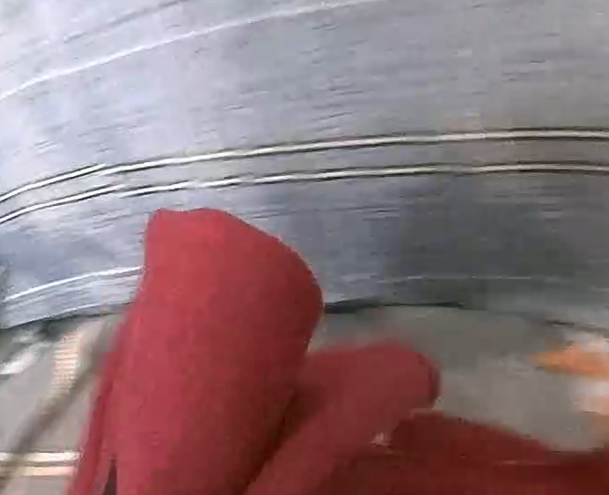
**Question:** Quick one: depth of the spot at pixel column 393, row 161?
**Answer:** Roughly 11.9 inches

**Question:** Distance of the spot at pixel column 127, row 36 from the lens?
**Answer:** Roughly 12.6 inches

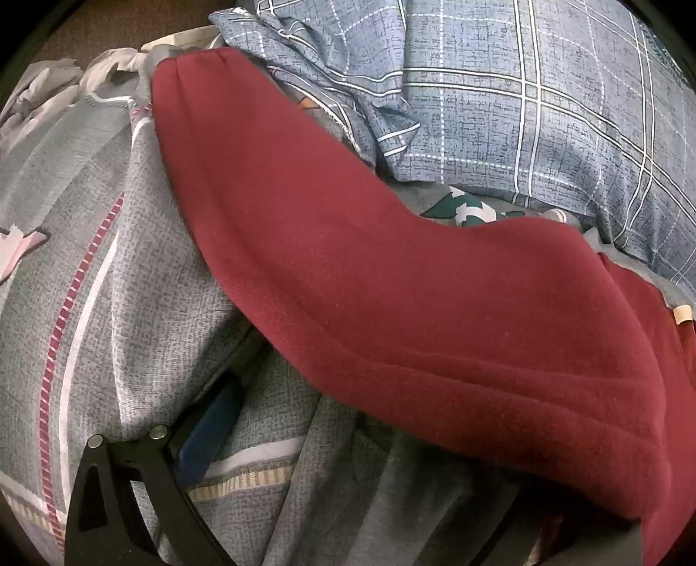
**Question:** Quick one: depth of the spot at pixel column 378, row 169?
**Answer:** Roughly 10.8 inches

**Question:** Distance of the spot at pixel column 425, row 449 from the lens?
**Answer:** Roughly 3.9 inches

